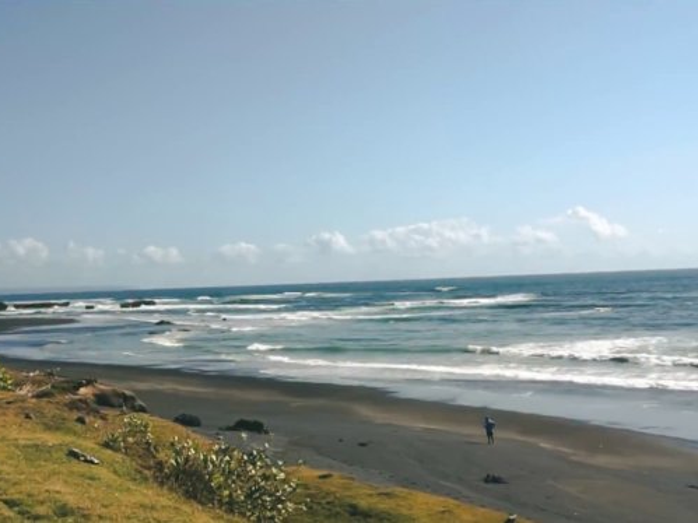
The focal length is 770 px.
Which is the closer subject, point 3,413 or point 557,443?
point 3,413

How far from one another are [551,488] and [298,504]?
24.5 feet

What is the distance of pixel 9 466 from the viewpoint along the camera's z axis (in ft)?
44.3

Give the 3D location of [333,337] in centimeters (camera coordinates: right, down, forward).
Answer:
(-137, 640, 6469)

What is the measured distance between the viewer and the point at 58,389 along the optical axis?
24.1m

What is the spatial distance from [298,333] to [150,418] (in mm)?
47829

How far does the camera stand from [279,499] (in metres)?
14.4

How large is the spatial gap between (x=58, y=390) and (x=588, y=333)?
47.5 meters

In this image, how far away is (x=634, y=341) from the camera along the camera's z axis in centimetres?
5443

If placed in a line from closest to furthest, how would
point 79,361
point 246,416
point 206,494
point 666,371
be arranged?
point 206,494
point 246,416
point 666,371
point 79,361

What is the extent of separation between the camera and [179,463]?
47.5 feet

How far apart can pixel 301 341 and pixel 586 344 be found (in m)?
21.0

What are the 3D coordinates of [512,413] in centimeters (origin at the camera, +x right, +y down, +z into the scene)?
(607, 572, 2987)

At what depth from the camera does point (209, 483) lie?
14.0 m

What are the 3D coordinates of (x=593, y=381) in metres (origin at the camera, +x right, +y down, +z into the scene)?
(11.37, 5.63, 37.76)

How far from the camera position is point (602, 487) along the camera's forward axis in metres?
19.8

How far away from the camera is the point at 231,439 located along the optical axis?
942 inches

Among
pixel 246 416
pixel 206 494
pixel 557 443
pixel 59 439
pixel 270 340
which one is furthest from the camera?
pixel 270 340

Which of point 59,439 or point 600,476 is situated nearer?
point 59,439

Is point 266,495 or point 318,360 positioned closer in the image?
point 266,495

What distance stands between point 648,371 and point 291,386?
1796 centimetres

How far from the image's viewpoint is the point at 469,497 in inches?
728

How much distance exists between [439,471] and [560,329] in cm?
4848
